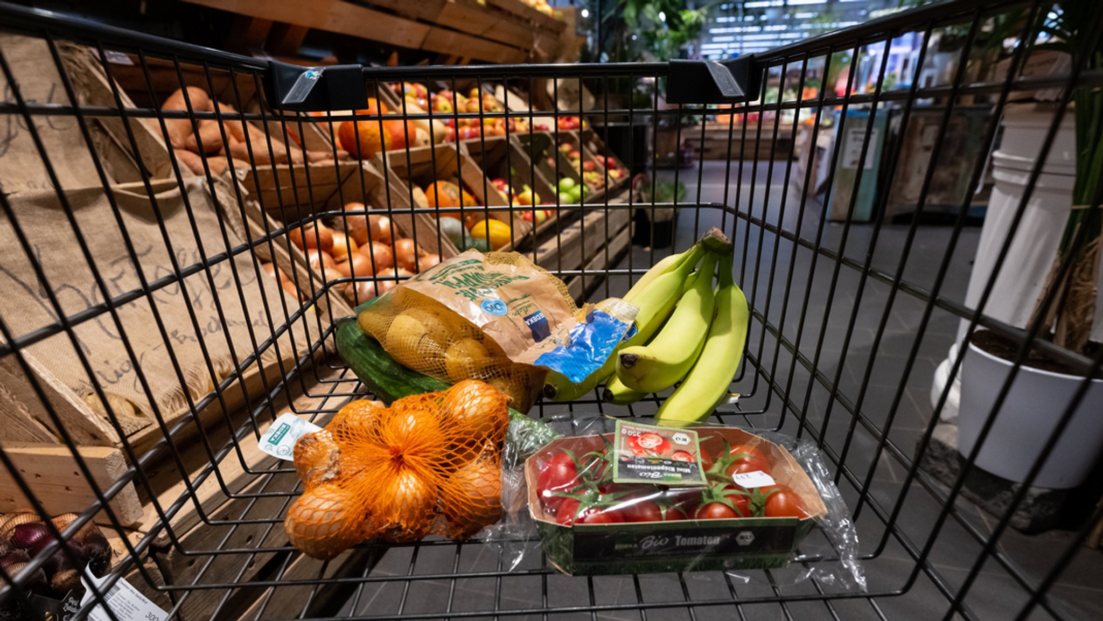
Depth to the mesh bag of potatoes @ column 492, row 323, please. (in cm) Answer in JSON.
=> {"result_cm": 58.3}
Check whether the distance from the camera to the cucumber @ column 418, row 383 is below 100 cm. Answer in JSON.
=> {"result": true}
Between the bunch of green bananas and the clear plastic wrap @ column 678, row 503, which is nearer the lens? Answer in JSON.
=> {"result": "clear plastic wrap"}
